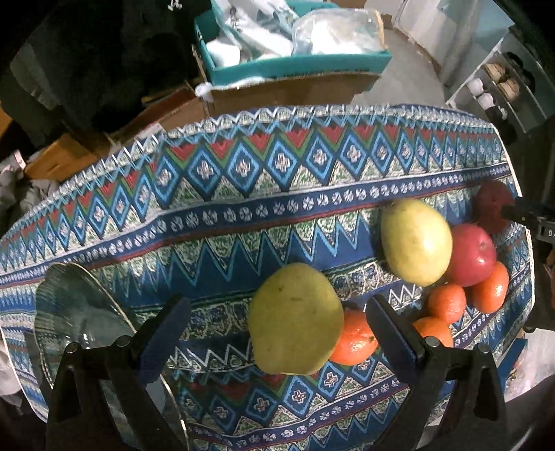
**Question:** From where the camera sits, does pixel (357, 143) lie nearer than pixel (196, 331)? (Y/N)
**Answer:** N

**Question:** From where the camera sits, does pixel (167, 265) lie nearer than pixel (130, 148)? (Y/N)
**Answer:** Y

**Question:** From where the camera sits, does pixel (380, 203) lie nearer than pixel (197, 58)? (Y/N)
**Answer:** Y

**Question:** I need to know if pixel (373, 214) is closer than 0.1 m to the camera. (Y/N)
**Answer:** N

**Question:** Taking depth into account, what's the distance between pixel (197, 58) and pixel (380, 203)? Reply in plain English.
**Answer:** Measured in 3D, the distance from pixel (197, 58) to pixel (380, 203) is 0.390 m.

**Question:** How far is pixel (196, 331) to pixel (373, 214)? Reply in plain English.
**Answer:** Measured in 3D, the distance from pixel (196, 331) to pixel (373, 214) is 0.191 m.

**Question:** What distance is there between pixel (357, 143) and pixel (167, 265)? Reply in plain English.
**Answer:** The direct distance between pixel (357, 143) and pixel (167, 265) works out to 0.208 m.

